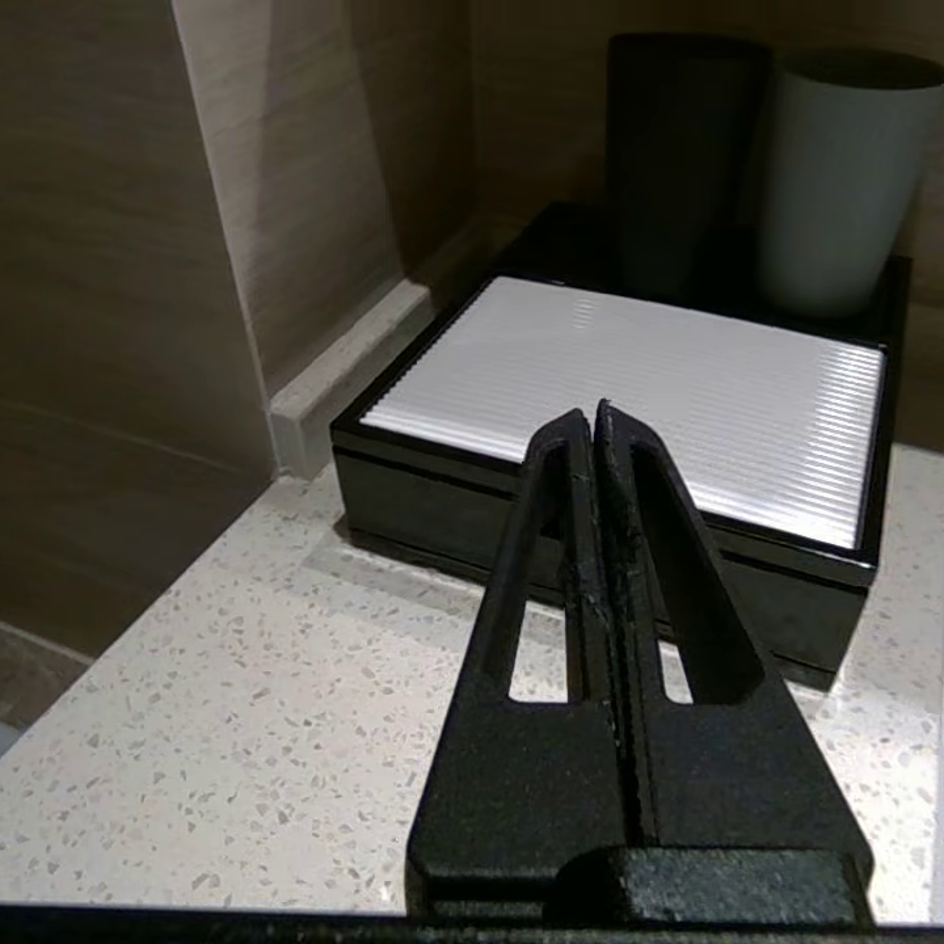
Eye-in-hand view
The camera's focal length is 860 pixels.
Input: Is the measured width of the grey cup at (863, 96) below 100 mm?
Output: yes
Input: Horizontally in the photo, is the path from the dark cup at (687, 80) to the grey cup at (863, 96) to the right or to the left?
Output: right
